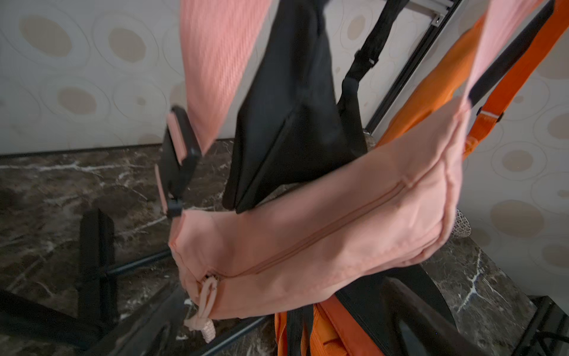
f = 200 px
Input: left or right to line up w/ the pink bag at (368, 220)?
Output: right
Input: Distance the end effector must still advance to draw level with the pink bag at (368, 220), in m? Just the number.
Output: 0.04
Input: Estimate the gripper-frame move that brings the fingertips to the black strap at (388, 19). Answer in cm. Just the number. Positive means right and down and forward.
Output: (11, -13, 20)
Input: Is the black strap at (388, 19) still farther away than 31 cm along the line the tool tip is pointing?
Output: no
